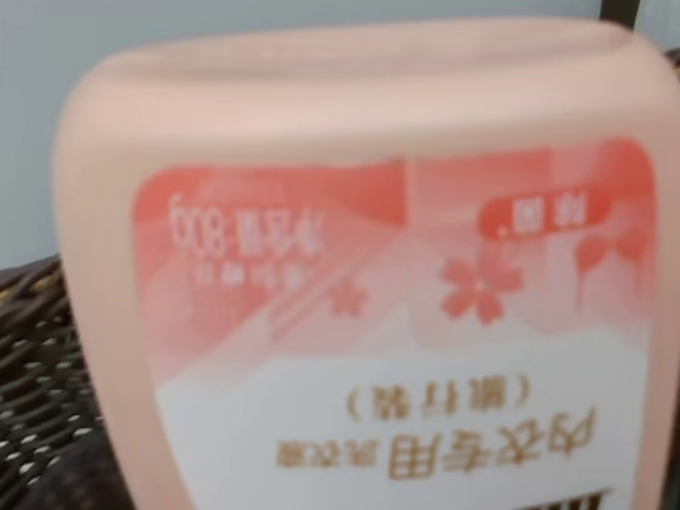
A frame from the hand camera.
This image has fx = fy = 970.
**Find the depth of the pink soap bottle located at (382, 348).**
7.4 cm

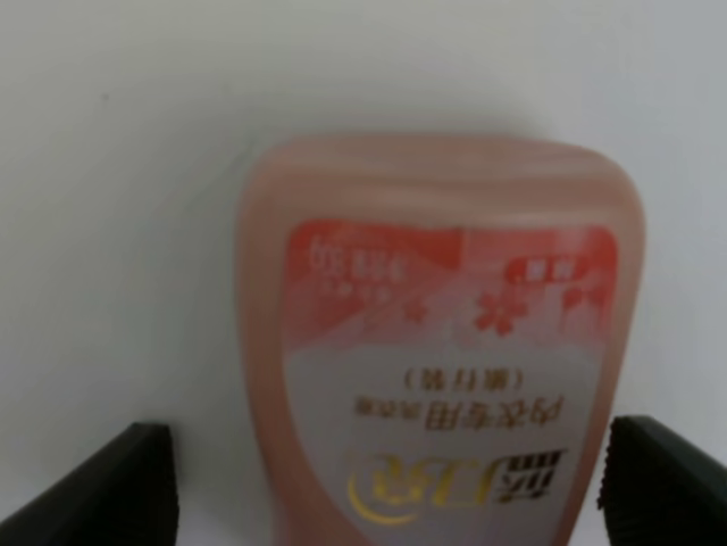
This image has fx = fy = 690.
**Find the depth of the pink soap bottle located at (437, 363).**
8.4 cm

